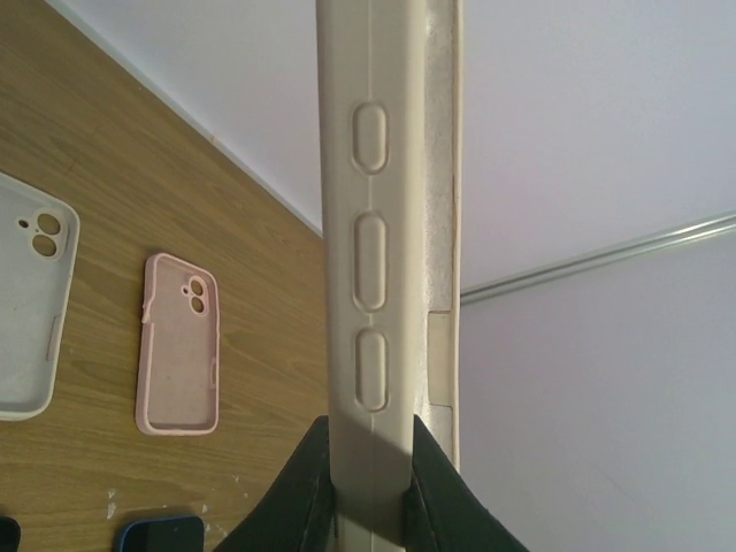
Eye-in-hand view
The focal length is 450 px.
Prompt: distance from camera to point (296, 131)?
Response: 21.8 inches

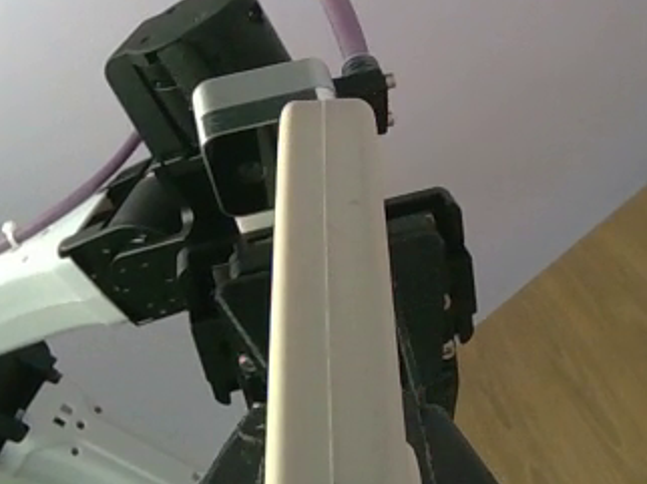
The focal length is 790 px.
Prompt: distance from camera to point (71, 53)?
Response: 29.0 inches

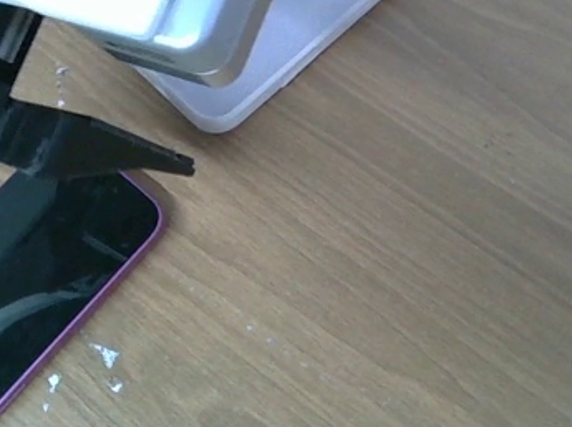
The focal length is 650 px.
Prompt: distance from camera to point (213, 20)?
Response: 5.4 inches

